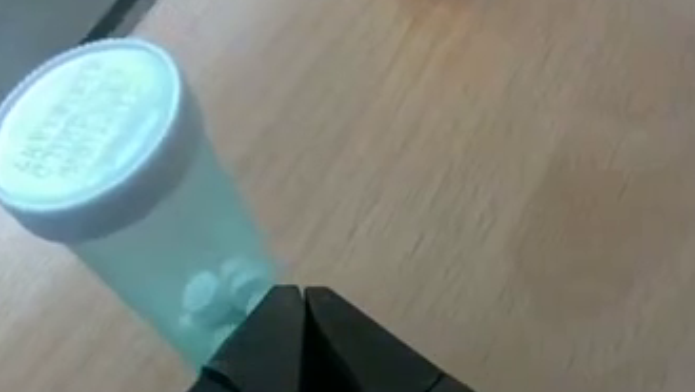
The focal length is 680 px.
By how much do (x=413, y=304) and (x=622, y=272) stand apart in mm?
34

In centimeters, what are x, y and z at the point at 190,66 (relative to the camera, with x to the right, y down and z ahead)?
(-4.0, -3.3, 17.2)

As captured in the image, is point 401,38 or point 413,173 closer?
point 413,173

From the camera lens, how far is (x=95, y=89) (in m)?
0.075

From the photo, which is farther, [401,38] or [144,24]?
[144,24]

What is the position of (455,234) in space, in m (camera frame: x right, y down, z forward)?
(0.019, 0.007, 0.128)

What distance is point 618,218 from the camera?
4.91 inches

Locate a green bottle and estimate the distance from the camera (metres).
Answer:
(125,201), 0.070 metres

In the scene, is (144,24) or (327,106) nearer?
(327,106)

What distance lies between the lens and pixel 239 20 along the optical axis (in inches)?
7.00

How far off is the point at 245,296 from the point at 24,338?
6.2cm

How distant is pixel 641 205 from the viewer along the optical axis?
4.92 inches

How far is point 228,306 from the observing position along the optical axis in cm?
10.2

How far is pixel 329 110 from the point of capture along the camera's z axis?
0.152 m

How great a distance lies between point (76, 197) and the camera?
0.223 feet

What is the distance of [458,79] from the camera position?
15.0 cm
